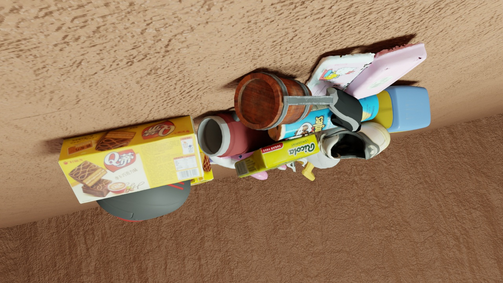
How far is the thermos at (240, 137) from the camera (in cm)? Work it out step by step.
Edge pixels: (199, 144), (267, 131)
True span across the line of sight ~ 14.2 cm
Span in pixels = sqrt((267 - 199)**2 + (144 - 131)**2) = 69 px
Focal length ~ 360 px
Distance from the camera = focal length * true span / span in pixels = 360 * 14.2 / 69 = 74.1 cm
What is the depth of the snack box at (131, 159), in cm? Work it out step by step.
Edge pixels: (63, 173), (198, 144)
True span across the line of sight ~ 25.1 cm
Span in pixels = sqrt((198 - 63)**2 + (173 - 144)**2) = 138 px
Distance from the camera = focal length * true span / span in pixels = 360 * 25.1 / 138 = 65.5 cm
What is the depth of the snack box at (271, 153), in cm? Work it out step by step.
Edge pixels: (235, 168), (317, 142)
True span across the line of sight ~ 17.8 cm
Span in pixels = sqrt((317 - 235)**2 + (168 - 142)**2) = 86 px
Distance from the camera = focal length * true span / span in pixels = 360 * 17.8 / 86 = 74.5 cm
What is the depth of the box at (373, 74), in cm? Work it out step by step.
Edge pixels: (310, 76), (425, 58)
True span across the line of sight ~ 19.0 cm
Span in pixels = sqrt((425 - 310)**2 + (76 - 58)**2) = 116 px
Distance from the camera = focal length * true span / span in pixels = 360 * 19.0 / 116 = 59.0 cm
